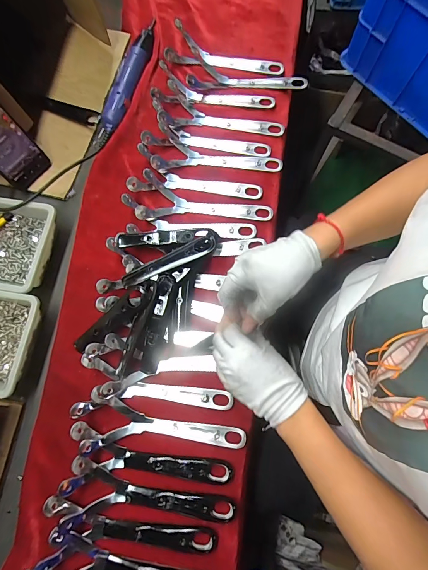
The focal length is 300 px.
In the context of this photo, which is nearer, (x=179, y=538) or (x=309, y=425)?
(x=309, y=425)

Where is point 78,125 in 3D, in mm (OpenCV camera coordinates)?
(-252, -296, 567)

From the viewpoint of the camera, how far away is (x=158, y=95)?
0.549 meters

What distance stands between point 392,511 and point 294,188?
118.1cm

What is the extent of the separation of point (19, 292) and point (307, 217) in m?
0.545

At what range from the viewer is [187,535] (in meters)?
0.399

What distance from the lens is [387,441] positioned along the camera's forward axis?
24.1 centimetres

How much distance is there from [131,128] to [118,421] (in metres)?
0.492

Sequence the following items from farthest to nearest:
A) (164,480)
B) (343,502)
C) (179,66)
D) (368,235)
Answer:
(179,66)
(164,480)
(368,235)
(343,502)

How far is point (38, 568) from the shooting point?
14.98 inches

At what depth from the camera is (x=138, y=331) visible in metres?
0.452

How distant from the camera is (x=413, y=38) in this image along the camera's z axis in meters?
0.589

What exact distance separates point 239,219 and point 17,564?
0.569 m

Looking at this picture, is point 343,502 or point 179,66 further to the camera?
point 179,66

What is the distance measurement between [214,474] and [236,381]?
0.555ft

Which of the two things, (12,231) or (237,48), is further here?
(237,48)

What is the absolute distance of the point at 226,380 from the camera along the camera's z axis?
0.362 metres

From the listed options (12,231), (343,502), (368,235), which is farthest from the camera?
(12,231)

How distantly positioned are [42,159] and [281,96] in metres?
0.450

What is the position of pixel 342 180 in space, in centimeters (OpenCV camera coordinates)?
(52.5, -42.9, 124.9)

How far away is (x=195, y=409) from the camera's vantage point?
443 mm

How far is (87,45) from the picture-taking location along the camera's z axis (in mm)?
603

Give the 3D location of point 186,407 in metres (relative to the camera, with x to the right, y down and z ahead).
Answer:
(-0.040, 0.178, 0.445)
